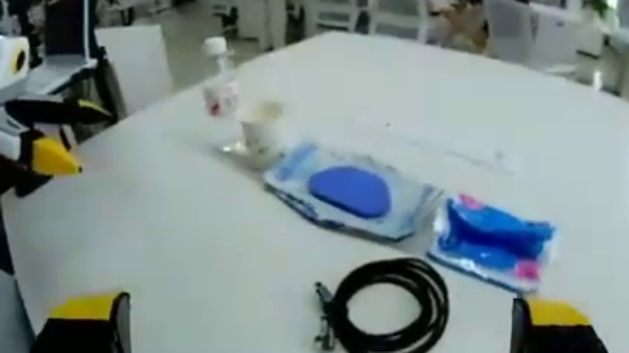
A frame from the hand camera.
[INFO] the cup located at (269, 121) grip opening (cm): 5
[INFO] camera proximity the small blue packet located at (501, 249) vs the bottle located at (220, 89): small blue packet
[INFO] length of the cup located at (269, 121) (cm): 9
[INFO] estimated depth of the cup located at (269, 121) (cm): 42
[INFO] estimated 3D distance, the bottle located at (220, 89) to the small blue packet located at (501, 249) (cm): 42
